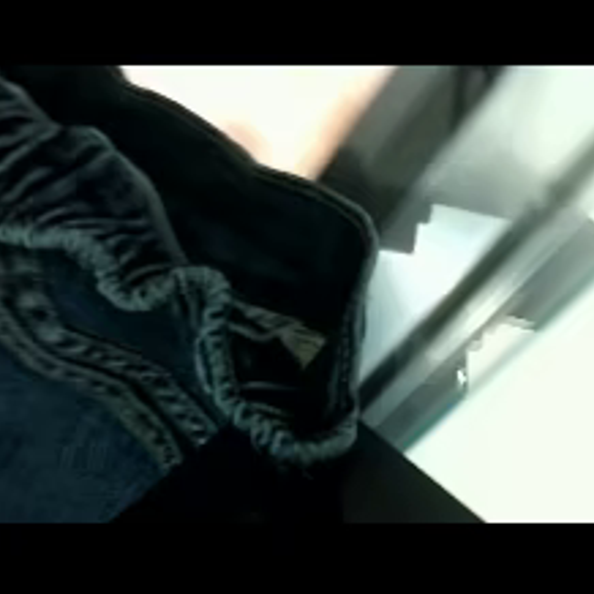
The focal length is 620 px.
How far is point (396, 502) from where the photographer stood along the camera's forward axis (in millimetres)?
111

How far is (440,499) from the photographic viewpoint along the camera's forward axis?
11.2cm

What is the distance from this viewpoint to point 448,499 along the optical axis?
4.42 inches

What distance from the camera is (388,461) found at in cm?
12.7
